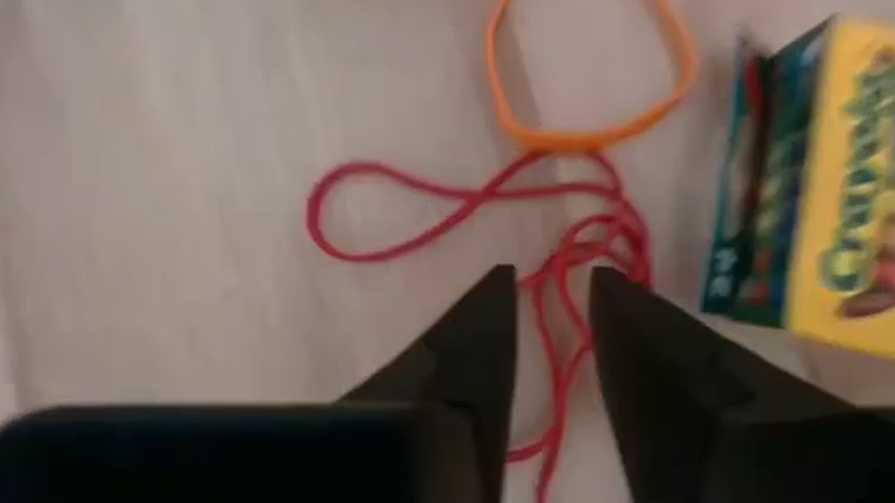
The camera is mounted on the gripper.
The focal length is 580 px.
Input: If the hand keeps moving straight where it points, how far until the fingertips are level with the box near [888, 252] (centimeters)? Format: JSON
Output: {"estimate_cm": 1.2}
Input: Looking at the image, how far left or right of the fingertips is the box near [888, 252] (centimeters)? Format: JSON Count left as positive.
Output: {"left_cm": -7.0}
